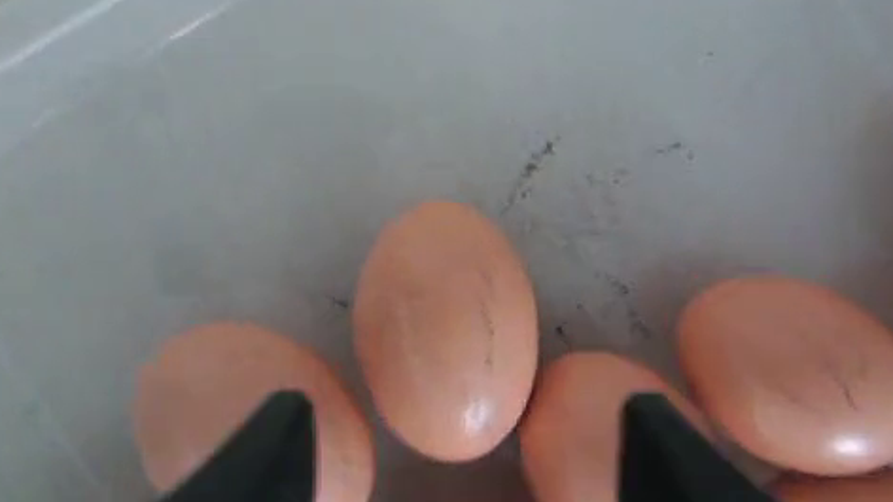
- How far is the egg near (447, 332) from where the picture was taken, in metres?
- about 0.196 metres
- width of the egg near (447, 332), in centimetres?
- about 4.1 centimetres
